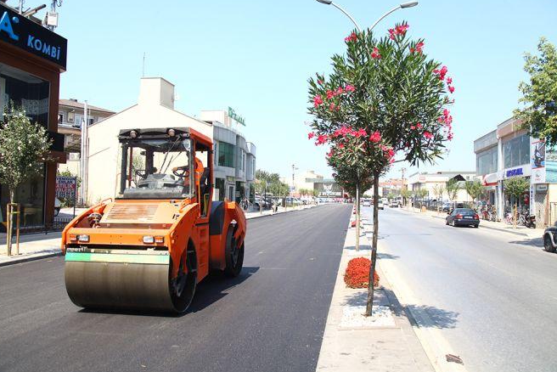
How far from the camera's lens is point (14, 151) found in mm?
14194

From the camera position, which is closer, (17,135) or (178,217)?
(178,217)

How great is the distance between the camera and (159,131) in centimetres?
844

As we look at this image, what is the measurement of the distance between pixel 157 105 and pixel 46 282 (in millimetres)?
42909

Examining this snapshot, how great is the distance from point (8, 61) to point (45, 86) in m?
2.60

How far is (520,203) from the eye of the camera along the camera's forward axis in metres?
38.4

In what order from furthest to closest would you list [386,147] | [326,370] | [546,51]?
[546,51] → [386,147] → [326,370]

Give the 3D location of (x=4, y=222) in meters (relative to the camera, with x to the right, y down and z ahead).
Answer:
(-11.48, 1.55, 19.73)

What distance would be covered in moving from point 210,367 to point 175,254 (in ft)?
7.32

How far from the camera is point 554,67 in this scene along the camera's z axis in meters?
18.8

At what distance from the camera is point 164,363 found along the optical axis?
5399mm

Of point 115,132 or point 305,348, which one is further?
point 115,132

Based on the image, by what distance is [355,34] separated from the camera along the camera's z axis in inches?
263

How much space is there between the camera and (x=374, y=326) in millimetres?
6788

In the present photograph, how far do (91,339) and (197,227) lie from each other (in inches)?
107

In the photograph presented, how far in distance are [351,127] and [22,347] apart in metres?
5.12

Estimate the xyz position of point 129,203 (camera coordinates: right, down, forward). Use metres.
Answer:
(-2.54, 0.30, 8.03)

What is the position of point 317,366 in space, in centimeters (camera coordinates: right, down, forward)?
(44, 204, 534)

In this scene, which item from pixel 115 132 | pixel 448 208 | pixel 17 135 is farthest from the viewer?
pixel 448 208

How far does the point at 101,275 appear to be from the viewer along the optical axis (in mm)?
7067

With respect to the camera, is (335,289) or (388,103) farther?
(335,289)

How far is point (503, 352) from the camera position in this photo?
243 inches

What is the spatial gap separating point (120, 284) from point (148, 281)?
465mm
